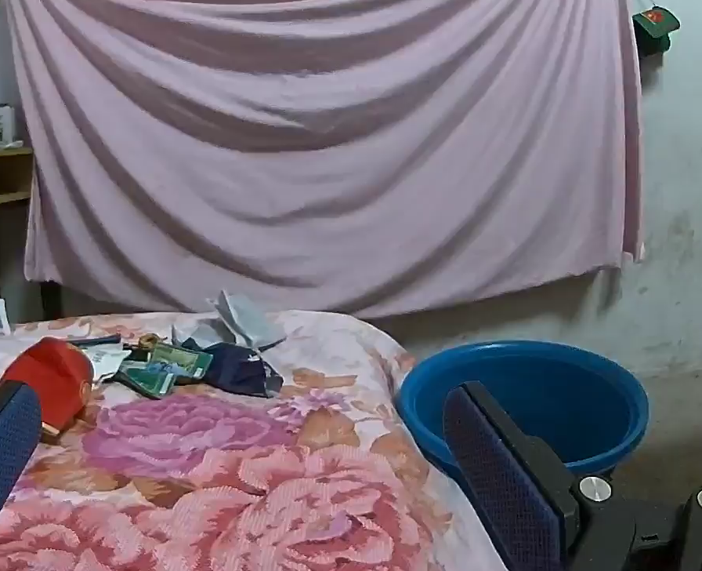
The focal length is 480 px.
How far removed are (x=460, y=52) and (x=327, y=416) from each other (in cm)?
110.3

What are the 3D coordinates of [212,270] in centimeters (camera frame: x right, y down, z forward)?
(-36.6, -3.9, 124.4)

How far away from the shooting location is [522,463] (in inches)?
3.20

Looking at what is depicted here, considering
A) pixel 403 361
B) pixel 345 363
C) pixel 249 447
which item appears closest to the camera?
pixel 249 447

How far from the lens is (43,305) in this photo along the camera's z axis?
1333 mm

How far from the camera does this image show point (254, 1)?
3.594 ft

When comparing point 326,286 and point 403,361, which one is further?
point 326,286

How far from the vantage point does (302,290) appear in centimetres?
125.4

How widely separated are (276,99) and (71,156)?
59.8 centimetres

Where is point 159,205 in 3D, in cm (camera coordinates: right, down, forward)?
(-49.9, -20.8, 118.1)

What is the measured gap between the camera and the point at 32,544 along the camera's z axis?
162mm

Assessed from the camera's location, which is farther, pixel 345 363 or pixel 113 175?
pixel 113 175

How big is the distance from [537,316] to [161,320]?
1154mm

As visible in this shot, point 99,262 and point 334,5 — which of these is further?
point 99,262

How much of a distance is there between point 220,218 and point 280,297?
0.26 metres

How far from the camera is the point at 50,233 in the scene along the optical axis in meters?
1.21

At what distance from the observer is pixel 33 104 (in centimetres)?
109.2

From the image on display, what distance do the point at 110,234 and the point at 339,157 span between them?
2.148 ft

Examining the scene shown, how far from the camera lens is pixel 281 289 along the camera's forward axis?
1.25 meters

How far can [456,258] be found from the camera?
125.3 cm

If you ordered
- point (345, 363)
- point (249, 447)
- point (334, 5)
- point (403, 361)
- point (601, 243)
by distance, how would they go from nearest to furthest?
point (249, 447) → point (345, 363) → point (403, 361) → point (334, 5) → point (601, 243)

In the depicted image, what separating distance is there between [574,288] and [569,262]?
13.7cm

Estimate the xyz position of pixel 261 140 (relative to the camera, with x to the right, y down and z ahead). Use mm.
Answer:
(-226, -378, 1200)
